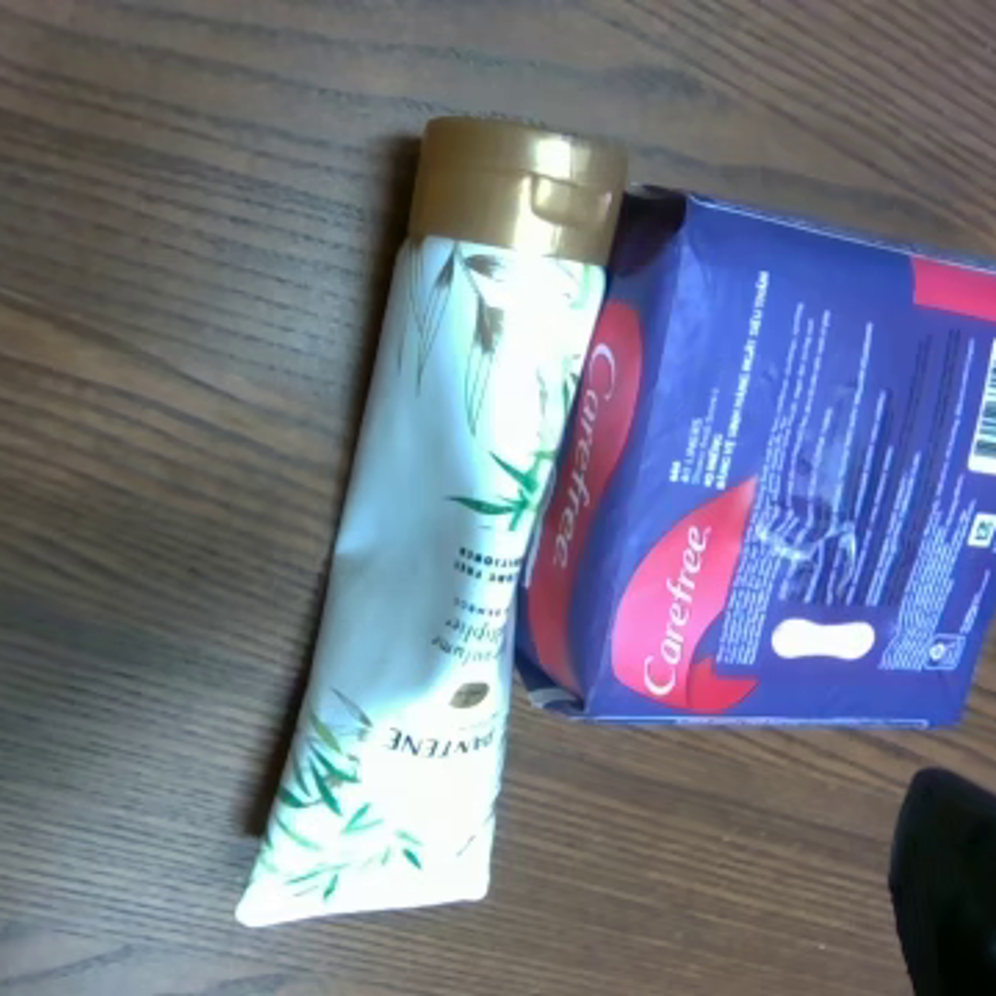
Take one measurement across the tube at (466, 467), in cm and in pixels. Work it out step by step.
True size ≈ 20.0 cm
Edges: (360, 909), (546, 134)
Apparent size = √((546 - 360)² + (909 - 134)²) = 797 px
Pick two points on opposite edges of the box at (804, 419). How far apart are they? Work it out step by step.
True size ≈ 11.9 cm
Edges: (728, 724), (851, 233)
Apparent size = √((851 - 728)² + (724 - 233)²) = 506 px
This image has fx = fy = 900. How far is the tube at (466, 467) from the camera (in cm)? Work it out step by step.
Depth = focal length · true size / apparent size = 900 · 20.0 / 797 = 22.6 cm
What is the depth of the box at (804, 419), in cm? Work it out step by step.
Depth = focal length · true size / apparent size = 900 · 11.9 / 506 = 21.2 cm
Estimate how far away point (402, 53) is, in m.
0.22
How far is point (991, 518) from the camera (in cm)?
22.2
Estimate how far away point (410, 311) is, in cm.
19.9
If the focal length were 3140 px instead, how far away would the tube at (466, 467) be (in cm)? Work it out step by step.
Depth = focal length · true size / apparent size = 3140 · 20.0 / 797 = 78.8 cm
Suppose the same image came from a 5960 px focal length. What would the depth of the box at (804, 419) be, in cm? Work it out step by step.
Depth = focal length · true size / apparent size = 5960 · 11.9 / 506 = 140.2 cm
